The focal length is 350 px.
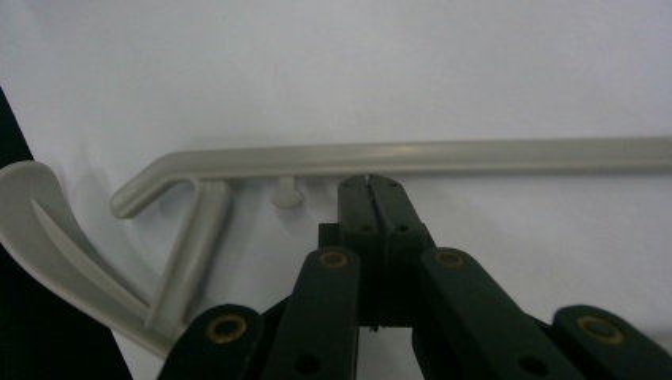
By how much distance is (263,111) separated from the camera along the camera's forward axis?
128 millimetres

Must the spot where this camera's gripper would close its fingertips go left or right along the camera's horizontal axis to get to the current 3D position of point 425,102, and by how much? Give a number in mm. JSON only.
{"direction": "right", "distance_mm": 23}

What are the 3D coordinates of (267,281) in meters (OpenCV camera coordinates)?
(-0.023, 0.030, 0.115)

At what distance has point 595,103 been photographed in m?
0.109

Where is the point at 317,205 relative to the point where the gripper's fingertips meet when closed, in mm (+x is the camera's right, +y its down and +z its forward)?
(-15, -4, 3)

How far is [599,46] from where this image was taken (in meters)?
0.110

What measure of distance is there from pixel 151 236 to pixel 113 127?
50 mm

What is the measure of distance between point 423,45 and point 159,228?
11.4 cm

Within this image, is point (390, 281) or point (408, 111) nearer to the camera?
point (390, 281)

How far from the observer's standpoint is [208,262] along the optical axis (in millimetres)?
120

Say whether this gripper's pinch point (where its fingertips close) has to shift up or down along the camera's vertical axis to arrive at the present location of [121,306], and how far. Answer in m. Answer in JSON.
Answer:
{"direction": "down", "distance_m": 0.031}

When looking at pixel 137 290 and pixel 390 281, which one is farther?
pixel 137 290

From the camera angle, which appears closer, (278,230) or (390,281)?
(390,281)

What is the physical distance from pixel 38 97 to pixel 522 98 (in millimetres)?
188

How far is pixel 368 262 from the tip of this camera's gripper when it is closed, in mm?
36

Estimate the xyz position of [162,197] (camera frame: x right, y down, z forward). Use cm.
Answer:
(-6.1, 0.2, 12.2)

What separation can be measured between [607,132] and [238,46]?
0.131 m

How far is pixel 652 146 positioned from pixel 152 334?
16.7 centimetres

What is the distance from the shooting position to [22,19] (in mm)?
148

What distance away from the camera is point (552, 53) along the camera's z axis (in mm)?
112

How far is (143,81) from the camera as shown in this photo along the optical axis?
0.448 feet

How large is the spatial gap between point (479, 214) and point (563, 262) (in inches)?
1.26

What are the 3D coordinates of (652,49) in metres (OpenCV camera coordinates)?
(0.100, -0.045, 0.108)

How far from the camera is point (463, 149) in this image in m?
0.101

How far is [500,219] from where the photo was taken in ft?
0.361
